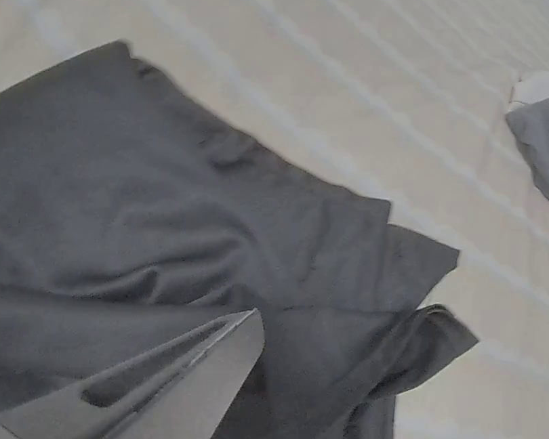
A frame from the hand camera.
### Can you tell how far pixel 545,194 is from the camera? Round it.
I'd estimate 35 cm.

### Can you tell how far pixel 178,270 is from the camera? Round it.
I'd estimate 20 cm.

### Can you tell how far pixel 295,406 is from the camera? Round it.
I'd estimate 20 cm.

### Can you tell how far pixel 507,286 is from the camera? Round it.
I'd estimate 29 cm.

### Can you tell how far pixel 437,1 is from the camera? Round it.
I'd estimate 39 cm.

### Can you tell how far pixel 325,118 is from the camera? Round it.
I'd estimate 28 cm.

